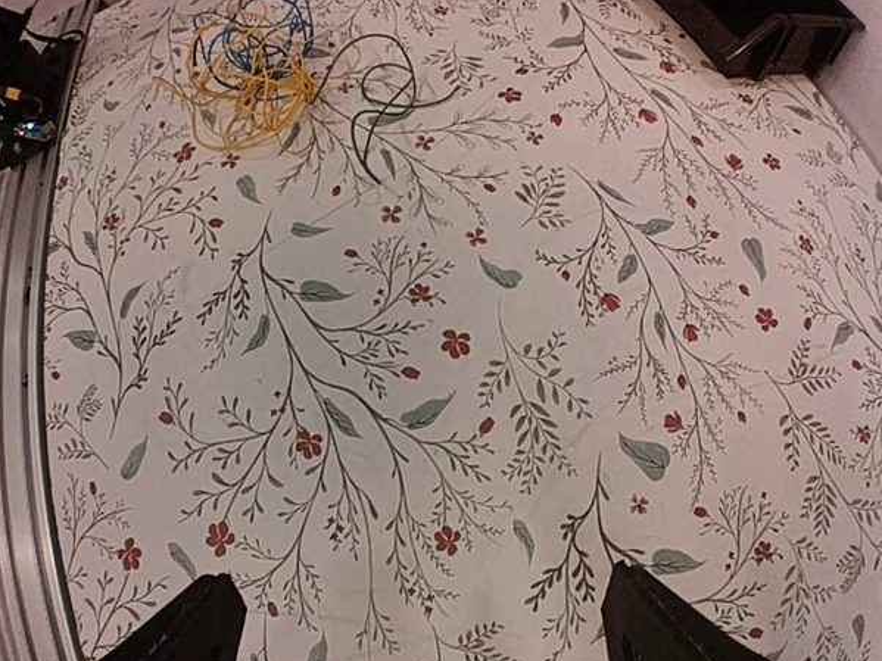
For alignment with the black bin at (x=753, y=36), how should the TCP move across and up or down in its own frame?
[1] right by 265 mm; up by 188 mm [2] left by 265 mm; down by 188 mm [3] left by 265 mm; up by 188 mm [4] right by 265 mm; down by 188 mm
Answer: 1
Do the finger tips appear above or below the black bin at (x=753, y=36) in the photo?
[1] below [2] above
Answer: 1
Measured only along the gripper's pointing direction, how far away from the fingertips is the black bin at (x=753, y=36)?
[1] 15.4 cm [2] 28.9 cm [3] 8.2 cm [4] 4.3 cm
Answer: 2
